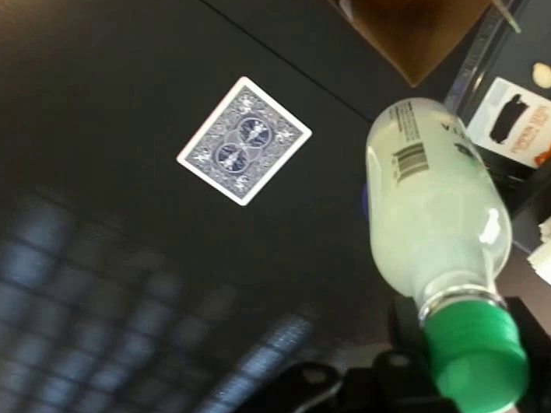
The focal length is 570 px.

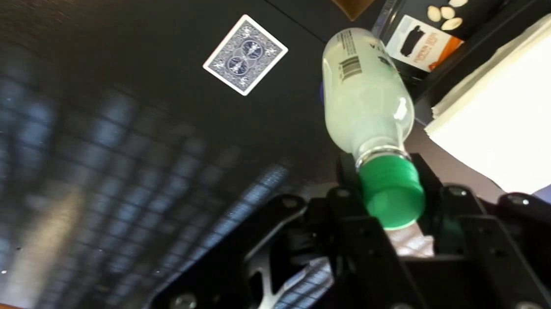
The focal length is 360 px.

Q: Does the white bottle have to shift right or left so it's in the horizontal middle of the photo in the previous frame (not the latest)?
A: Left
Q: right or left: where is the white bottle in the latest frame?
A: Right
